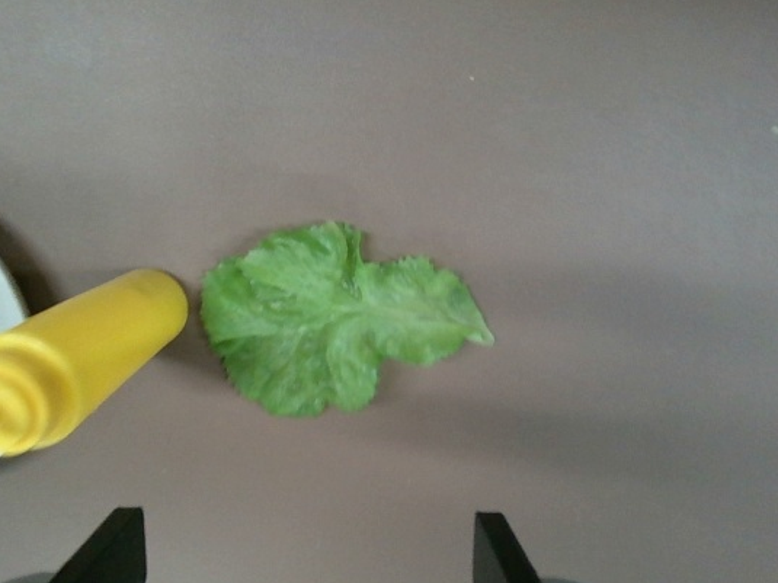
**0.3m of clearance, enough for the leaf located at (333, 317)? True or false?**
true

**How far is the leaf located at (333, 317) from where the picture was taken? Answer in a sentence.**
In this image, the depth of the leaf located at (333, 317) is roughly 32.4cm.

